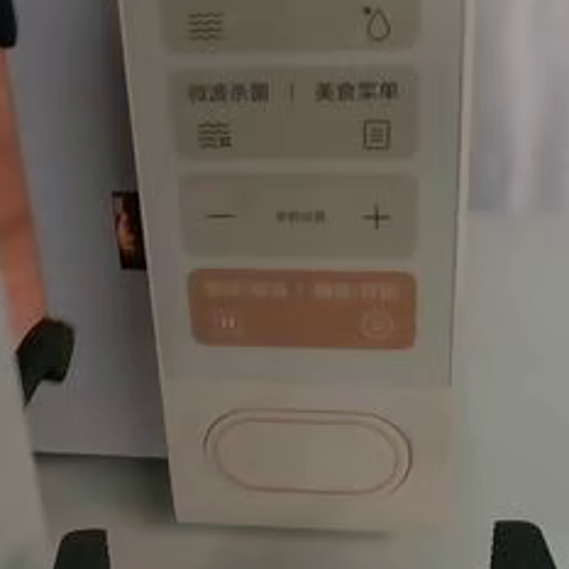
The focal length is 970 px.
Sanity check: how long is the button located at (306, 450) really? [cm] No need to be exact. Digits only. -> 6
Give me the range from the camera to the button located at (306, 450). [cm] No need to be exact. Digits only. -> 27
